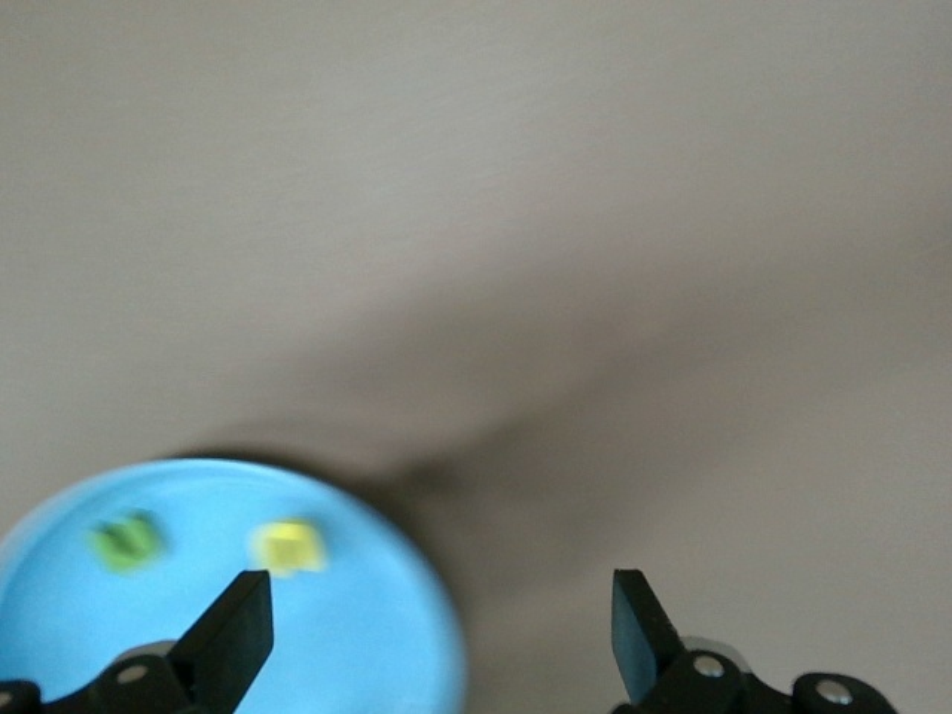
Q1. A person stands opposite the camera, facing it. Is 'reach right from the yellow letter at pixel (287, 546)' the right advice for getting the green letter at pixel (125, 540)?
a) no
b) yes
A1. b) yes

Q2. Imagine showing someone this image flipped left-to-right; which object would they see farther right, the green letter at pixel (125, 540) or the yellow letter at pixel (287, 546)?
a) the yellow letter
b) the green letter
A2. b) the green letter

